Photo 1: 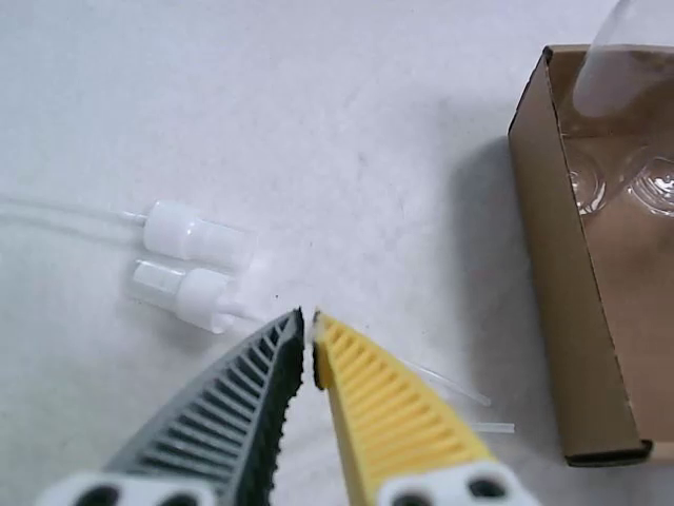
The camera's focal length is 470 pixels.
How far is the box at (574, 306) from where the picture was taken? ~20.1 cm
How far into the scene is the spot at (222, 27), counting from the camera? ~34.2 cm
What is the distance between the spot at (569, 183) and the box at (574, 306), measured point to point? ~5.3 cm
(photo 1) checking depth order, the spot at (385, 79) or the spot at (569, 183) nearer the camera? The spot at (569, 183)
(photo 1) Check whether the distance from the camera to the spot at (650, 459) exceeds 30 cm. No
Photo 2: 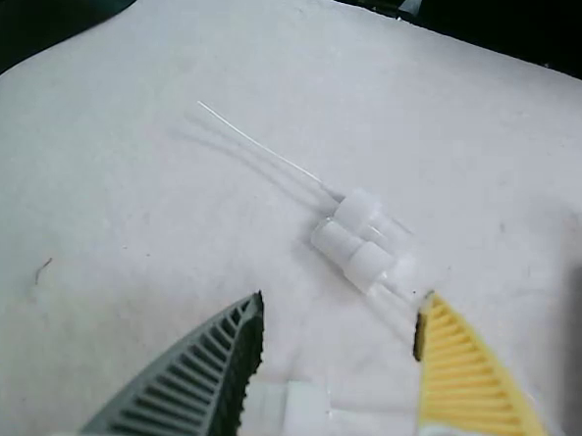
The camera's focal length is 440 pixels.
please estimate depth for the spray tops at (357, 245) ~23.3 cm
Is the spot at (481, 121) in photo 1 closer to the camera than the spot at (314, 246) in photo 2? No
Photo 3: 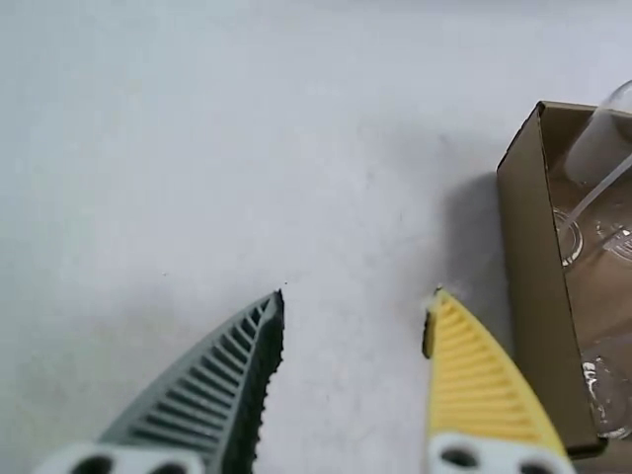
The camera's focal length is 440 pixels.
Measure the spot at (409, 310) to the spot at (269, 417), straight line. ~8.3 cm
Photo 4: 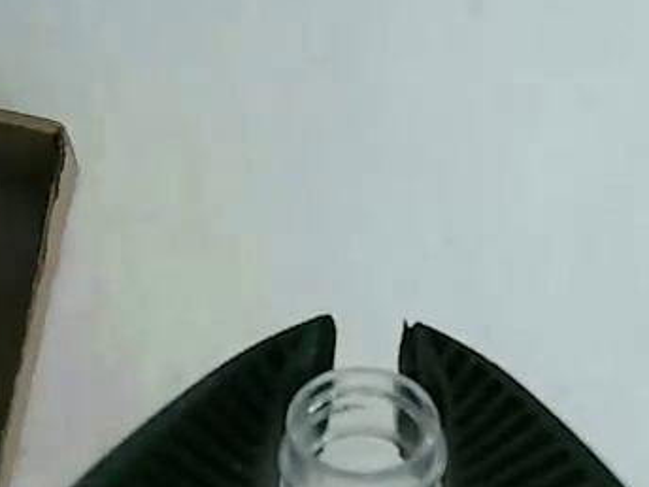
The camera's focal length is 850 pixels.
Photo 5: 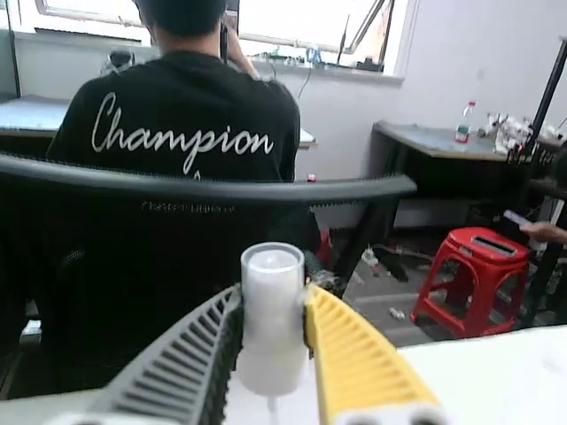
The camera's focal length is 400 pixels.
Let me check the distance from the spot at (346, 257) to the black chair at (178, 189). ~27.0 cm
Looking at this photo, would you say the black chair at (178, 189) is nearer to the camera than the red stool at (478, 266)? Yes
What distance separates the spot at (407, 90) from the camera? ~216.6 cm
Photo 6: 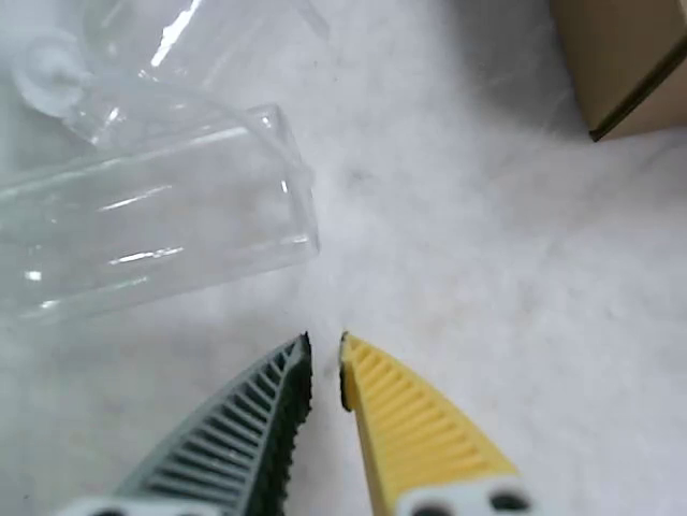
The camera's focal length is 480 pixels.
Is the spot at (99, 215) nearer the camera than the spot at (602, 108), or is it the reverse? The spot at (602, 108)
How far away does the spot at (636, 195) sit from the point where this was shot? ~16.4 cm
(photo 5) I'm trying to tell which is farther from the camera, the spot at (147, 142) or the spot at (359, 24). The spot at (359, 24)
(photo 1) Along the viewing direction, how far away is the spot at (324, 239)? ~25.8 cm
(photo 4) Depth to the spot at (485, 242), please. ~33.5 cm
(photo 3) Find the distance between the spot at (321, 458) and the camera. ~18.3 cm
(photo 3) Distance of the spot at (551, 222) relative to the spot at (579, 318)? ~6.1 cm
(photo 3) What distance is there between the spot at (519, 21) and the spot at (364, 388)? ~32.3 cm
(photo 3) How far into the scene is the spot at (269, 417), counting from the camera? ~19.0 cm
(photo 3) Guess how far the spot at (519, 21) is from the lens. ~36.0 cm
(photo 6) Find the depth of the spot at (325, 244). ~17.6 cm
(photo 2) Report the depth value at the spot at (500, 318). ~22.6 cm
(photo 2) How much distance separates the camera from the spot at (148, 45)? ~33.2 cm
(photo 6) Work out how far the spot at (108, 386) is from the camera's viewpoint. ~18.0 cm
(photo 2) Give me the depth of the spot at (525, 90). ~35.7 cm
